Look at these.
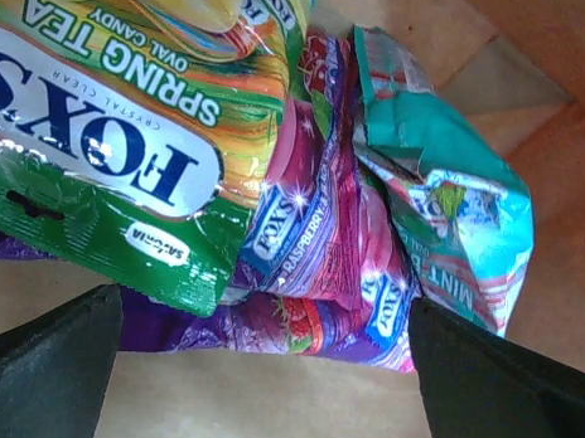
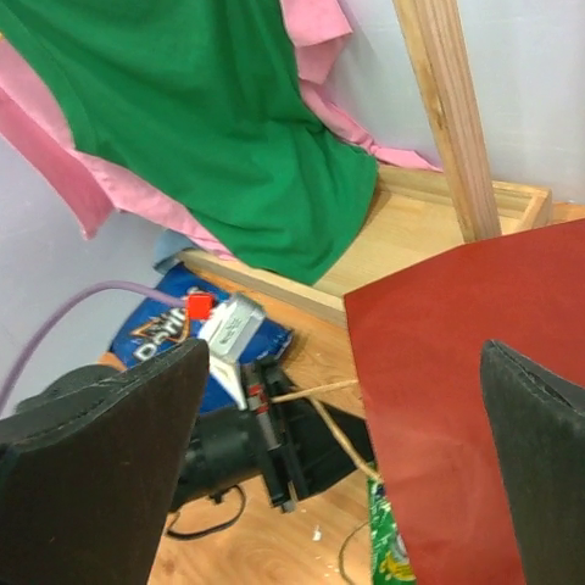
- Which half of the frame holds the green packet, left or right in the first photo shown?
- left
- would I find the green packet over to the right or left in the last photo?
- right
